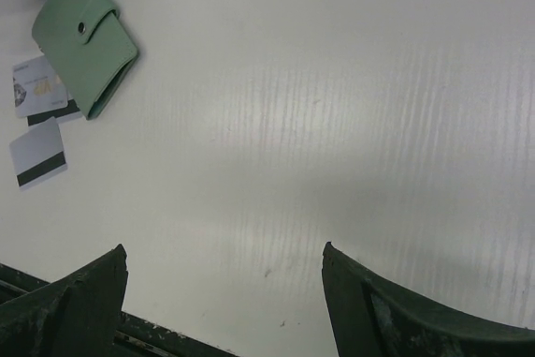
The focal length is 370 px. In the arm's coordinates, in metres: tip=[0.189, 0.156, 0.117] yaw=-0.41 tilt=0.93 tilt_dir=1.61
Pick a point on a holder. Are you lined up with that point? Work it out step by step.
Holder: at (87, 33)
Where the gripper would land if it went straight down: (308, 228)
Offset right in the image ≈ -0.185 m
Offset up in the image ≈ 0.157 m
Image right, in the arm's axes = (cos(yaw), sin(yaw)) = (cos(-0.41), sin(-0.41)) = (0.917, -0.399)
Image up, in the arm's axes = (-sin(yaw), cos(yaw)) = (0.399, 0.917)
Move = offset right × image right + offset up × image up = -0.185 × (0.917, -0.399) + 0.157 × (0.399, 0.917) = (-0.107, 0.218) m
Goal = tip + move = (0.189, 0.156) + (-0.107, 0.218) = (0.082, 0.374) m
Distance to move = √((-0.107)² + 0.218²) = 0.243 m
Lined up (within 0.02 m)? 0.243 ≥ 0.02, so no
